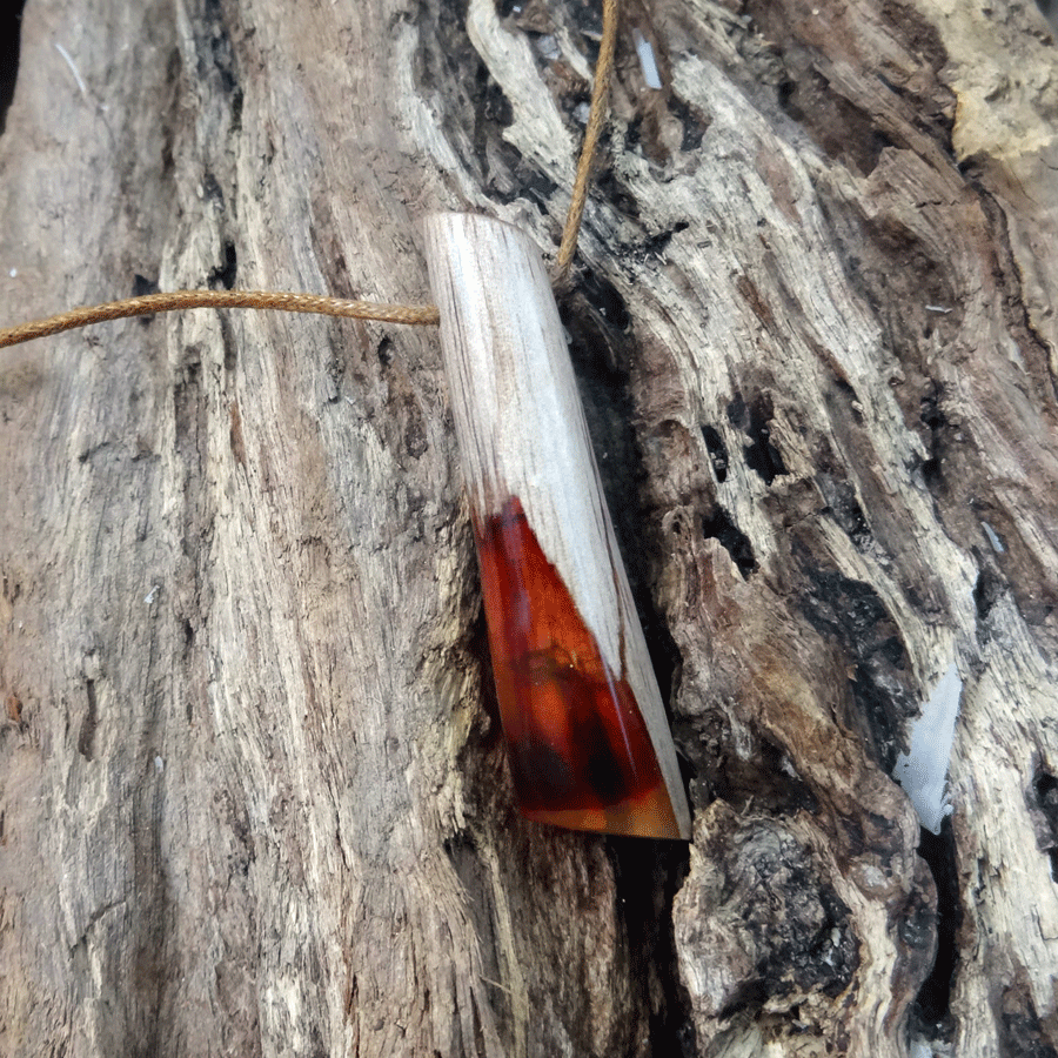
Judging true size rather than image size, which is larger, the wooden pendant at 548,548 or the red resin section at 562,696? wooden pendant
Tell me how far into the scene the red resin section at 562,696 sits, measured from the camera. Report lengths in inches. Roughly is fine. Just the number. 3
